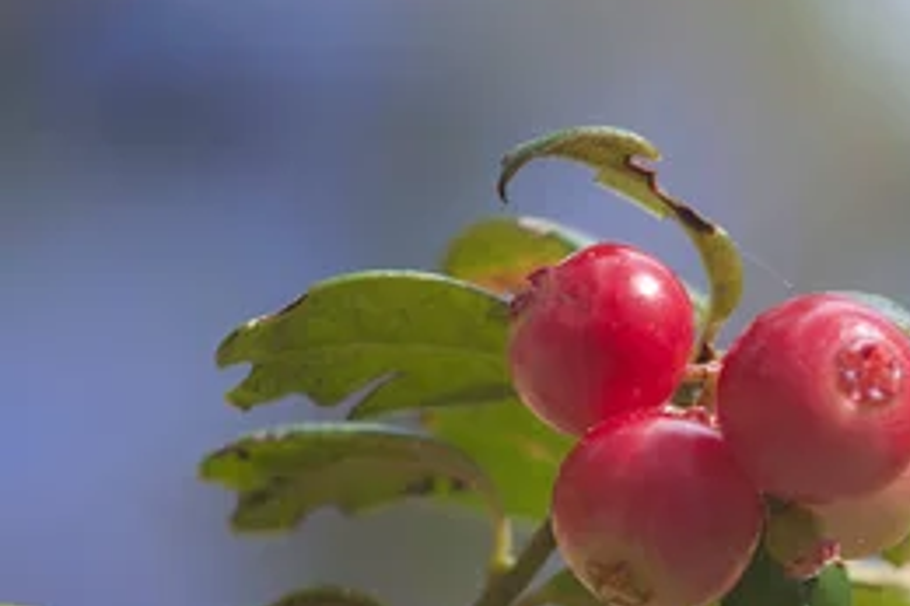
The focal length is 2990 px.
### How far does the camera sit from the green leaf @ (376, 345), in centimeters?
12.1 centimeters from the camera.

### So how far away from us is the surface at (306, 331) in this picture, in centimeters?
Estimated at 11.9 centimeters.

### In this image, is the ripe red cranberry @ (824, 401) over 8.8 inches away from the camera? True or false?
False.

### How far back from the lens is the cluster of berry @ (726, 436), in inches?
Its depth is about 4.3 inches.

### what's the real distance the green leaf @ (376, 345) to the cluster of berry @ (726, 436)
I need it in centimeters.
roughly 1.9 centimeters

